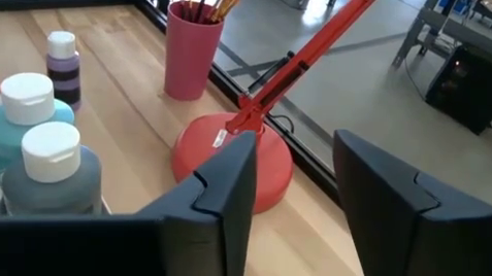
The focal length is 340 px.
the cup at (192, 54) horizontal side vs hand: Left
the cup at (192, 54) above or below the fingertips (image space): Above
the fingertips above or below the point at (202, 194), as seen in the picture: Above
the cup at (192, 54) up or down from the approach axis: Down
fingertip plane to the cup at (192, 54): 34.1cm
